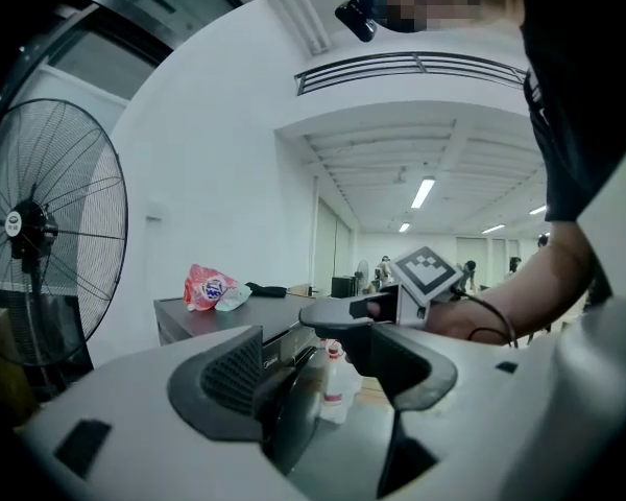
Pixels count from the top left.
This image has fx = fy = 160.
Does this frame include the machine? Yes or no?
yes
is the surface at x=434, y=267 behind the surface at x=254, y=237 depth-wise
Yes or no?
no
Could you work out the distance between the surface at x=305, y=122 and the surface at x=410, y=319? Report lengths in mm. Digits only.
1868
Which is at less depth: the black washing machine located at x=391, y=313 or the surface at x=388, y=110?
not visible
